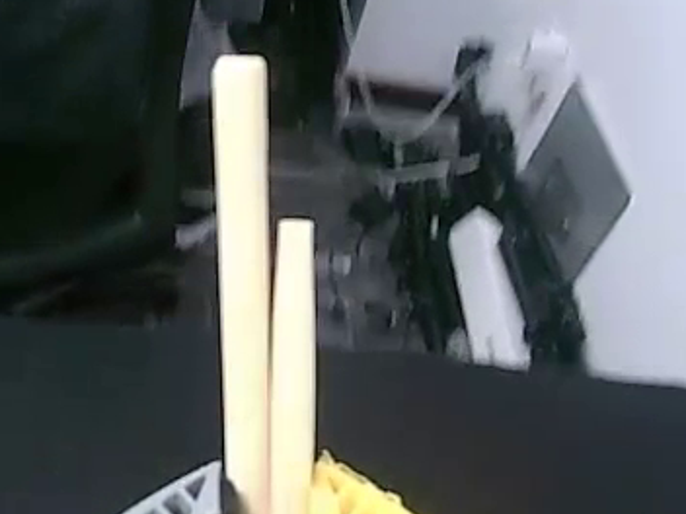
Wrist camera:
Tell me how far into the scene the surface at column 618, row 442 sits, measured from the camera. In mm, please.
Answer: 523 mm
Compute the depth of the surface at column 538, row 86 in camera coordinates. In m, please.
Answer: 1.472 m
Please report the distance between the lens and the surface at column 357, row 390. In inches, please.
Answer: 19.6 in
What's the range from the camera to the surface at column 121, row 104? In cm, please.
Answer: 79.4 cm
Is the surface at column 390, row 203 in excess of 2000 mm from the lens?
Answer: no
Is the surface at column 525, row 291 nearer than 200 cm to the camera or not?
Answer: yes
